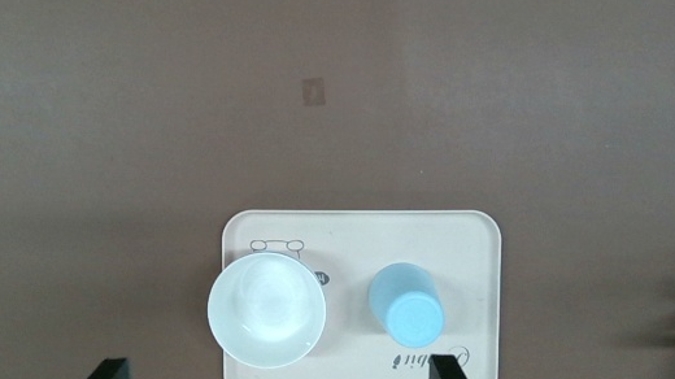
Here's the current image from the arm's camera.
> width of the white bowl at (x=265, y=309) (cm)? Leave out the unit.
11.9
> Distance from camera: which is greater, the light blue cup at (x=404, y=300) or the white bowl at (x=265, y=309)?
white bowl
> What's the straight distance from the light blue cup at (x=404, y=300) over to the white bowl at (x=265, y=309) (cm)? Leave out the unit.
15.8
